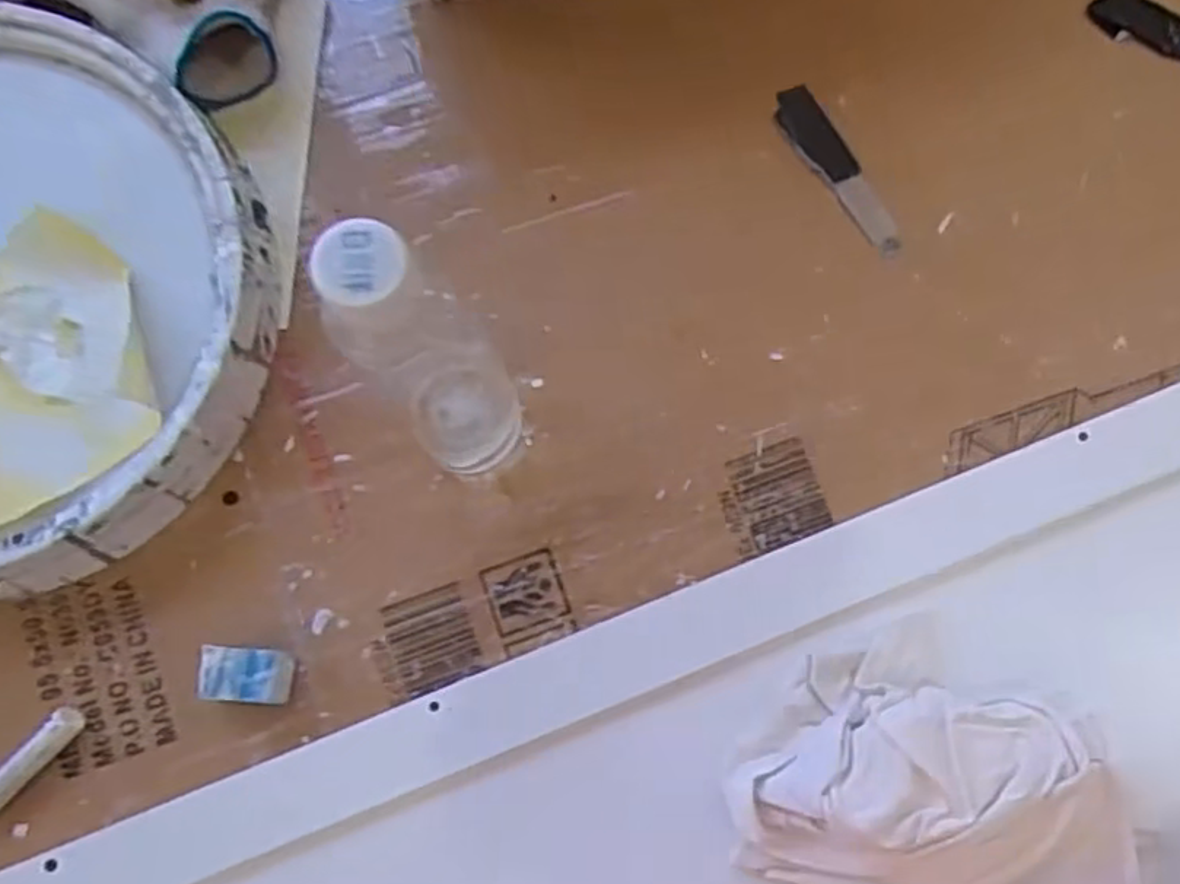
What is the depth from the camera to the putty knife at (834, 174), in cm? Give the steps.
Opposite edges: (781, 91), (894, 251)
Real size across the view ≈ 10.6 cm
Apparent size = √((894 − 781)² + (251 − 91)²) = 196 px
Focal length ≈ 920 px
Depth = focal length × real size ÷ apparent size = 920 × 10.6 ÷ 196 = 49.8 cm
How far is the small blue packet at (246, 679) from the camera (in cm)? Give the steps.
Opposite edges: (197, 672), (295, 678)
Real size across the view ≈ 4.7 cm
Apparent size = √((295 − 197)² + (678 − 672)²) = 98 px
Depth = focal length × real size ÷ apparent size = 920 × 4.7 ÷ 98 = 44.1 cm
